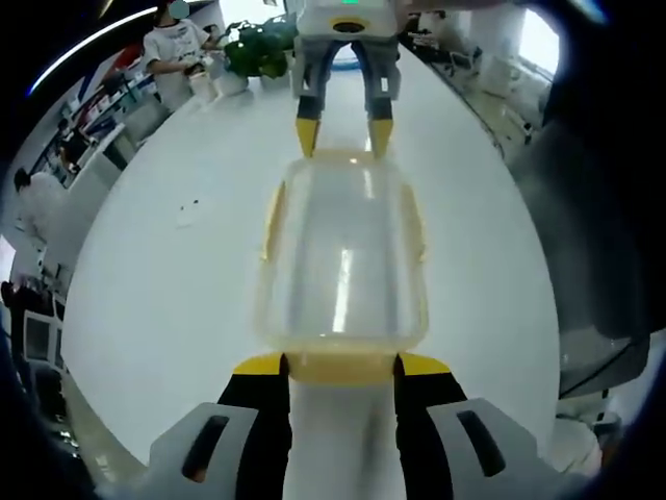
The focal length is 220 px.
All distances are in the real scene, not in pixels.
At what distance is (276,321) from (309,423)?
117 mm

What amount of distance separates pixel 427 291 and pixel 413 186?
158mm

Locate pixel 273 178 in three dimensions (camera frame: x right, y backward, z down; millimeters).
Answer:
(-107, -334, -116)

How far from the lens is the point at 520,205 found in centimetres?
27.8

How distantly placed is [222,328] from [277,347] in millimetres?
79

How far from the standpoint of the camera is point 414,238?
0.26m

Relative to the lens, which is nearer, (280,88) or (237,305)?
(237,305)

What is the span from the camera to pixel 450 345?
7.91 inches

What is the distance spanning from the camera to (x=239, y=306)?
9.38 inches

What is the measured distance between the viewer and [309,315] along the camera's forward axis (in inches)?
7.95

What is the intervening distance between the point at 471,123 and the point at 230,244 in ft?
1.88

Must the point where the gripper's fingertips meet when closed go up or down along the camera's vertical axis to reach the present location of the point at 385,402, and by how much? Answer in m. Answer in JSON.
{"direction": "down", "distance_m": 0.102}

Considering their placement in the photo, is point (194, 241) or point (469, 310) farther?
point (194, 241)

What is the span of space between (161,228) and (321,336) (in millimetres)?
360

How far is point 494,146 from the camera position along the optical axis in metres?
0.36

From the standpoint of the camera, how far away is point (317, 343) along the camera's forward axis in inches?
7.36

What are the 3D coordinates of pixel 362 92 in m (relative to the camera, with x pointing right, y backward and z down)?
(0.063, -0.484, -0.428)

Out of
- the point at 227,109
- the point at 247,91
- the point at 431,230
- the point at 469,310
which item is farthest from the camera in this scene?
the point at 247,91

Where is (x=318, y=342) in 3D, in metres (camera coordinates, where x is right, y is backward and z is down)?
(-0.018, -0.188, 0.083)

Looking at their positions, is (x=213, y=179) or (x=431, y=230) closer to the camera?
(x=431, y=230)

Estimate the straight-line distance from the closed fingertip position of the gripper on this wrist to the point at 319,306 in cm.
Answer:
8.3

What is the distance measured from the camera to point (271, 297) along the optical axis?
0.786ft

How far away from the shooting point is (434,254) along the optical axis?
252 millimetres

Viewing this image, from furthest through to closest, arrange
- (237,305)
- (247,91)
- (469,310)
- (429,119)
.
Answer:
(247,91), (429,119), (237,305), (469,310)

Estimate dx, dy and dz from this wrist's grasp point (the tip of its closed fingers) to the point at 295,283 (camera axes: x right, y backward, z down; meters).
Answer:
(-0.043, -0.100, -0.016)

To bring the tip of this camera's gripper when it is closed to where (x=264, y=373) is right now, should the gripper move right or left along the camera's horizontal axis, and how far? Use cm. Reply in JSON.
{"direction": "left", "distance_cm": 2.9}

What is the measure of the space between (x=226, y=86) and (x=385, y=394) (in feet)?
3.12
